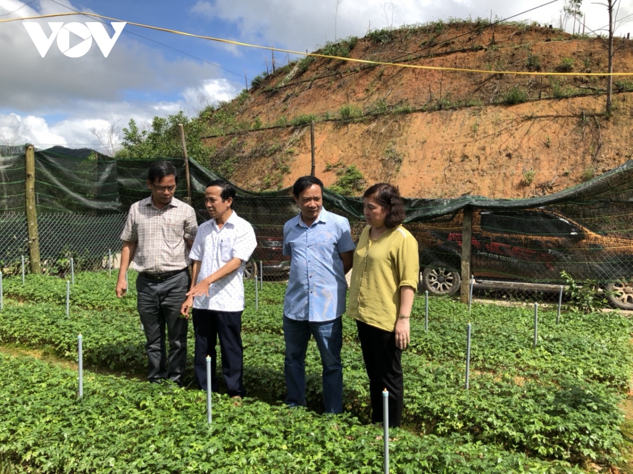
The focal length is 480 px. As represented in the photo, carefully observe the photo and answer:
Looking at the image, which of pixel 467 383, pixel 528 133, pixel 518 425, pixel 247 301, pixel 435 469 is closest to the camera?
pixel 435 469

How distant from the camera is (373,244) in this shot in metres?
3.28

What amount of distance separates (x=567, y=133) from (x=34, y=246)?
53.9 ft

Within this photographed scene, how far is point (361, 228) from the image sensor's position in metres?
9.31

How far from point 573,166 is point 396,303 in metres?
15.3

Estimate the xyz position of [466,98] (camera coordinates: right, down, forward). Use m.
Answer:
(6.44, -5.95, 20.73)

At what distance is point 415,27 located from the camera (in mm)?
26734

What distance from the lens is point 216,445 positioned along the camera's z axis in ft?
9.22

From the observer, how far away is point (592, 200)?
23.5 ft

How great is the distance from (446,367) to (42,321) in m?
4.80

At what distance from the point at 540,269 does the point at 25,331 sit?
23.5ft

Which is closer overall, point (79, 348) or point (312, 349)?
point (79, 348)

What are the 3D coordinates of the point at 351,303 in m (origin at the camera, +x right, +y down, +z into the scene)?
(0.25, 0.47, 3.37)

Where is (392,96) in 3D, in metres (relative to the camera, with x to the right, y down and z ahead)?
(3.70, -6.84, 23.38)

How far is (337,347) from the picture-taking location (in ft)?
11.7

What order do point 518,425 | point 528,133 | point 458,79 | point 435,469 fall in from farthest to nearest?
point 458,79, point 528,133, point 518,425, point 435,469

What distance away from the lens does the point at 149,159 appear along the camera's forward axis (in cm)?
1031

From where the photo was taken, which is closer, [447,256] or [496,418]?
[496,418]

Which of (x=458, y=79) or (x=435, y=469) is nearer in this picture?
(x=435, y=469)

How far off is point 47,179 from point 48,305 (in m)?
3.44

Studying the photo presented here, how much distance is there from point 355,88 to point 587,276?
66.0 feet

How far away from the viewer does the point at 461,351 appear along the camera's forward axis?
5094 mm

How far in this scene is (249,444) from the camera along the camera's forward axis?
9.40 ft
